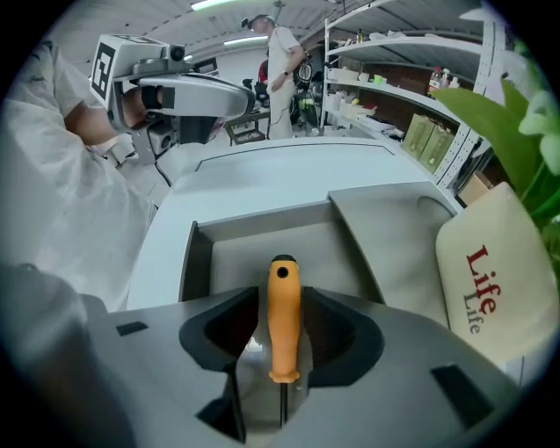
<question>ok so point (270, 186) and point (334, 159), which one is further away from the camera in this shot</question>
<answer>Point (334, 159)</answer>
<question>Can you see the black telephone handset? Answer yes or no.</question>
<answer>No</answer>
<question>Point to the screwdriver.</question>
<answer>(282, 319)</answer>
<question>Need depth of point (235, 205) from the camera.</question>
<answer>0.18 metres</answer>
